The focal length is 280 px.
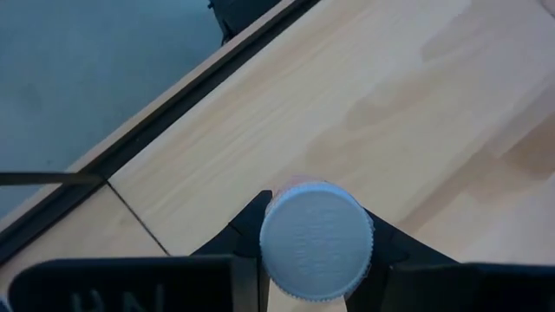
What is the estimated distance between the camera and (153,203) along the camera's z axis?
0.245 meters

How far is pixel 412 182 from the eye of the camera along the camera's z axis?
0.808 ft

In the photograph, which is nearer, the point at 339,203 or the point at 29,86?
the point at 339,203

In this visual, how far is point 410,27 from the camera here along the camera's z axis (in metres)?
0.253

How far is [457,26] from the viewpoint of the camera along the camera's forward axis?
0.253m

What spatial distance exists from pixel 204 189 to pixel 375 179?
0.150 metres

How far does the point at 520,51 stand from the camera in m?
0.252

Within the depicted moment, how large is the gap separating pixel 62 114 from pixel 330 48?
1322 millimetres

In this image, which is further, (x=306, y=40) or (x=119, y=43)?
(x=119, y=43)

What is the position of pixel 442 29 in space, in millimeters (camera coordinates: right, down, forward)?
(148, -118, 253)

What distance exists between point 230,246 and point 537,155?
36.4 cm

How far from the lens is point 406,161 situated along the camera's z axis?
0.811 feet

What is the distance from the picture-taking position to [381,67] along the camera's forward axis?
0.251 meters

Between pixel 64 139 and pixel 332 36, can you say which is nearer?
pixel 332 36

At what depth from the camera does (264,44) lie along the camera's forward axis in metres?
0.269

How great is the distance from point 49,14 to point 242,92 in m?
1.456

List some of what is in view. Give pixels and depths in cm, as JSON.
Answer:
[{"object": "white-capped bottle", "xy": [316, 252], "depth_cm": 6.5}]

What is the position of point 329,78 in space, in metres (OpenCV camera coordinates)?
(0.045, -0.072, 0.251)
